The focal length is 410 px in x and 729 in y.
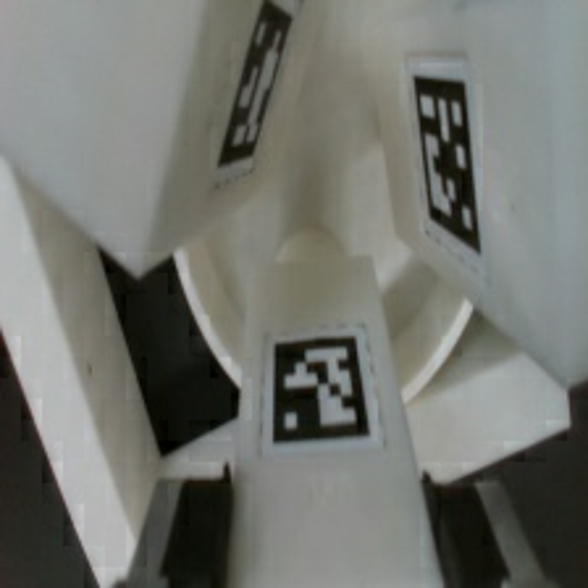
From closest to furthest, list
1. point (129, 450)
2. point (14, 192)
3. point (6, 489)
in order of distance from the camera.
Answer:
point (14, 192)
point (129, 450)
point (6, 489)

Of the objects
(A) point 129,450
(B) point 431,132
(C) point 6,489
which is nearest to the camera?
(B) point 431,132

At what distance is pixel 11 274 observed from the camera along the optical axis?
0.430 feet

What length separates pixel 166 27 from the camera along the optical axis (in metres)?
0.058

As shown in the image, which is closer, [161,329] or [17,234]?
[17,234]

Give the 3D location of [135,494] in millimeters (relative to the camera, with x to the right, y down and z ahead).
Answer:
(-60, 43, 154)

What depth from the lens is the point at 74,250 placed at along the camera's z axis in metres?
0.141

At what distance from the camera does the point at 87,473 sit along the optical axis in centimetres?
14.5

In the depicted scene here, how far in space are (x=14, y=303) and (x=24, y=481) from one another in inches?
2.92

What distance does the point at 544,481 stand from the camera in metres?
0.173

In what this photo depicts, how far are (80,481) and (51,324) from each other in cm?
3.4

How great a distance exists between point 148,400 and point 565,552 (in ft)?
0.598

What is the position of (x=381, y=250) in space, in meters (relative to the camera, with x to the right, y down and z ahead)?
(0.030, -0.008, 0.146)

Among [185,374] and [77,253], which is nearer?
[77,253]

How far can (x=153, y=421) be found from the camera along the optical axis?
0.570 feet

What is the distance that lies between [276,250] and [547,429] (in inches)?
3.77

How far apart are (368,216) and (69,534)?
0.156m

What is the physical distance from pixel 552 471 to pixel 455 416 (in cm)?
6.6

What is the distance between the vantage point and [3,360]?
17.2 cm

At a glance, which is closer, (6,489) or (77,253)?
(77,253)

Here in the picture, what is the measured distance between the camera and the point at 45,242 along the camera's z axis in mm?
131

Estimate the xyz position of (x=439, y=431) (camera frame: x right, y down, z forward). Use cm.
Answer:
(4.7, 2.7, 13.9)

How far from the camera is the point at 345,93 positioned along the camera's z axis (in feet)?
0.444
